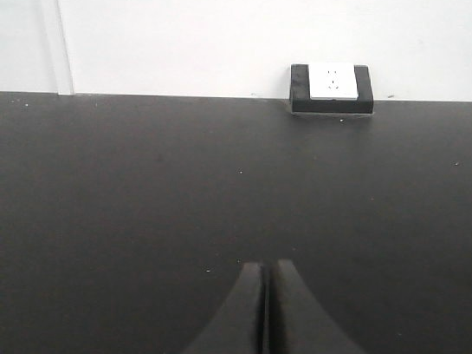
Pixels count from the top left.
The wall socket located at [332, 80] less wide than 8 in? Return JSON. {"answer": true}
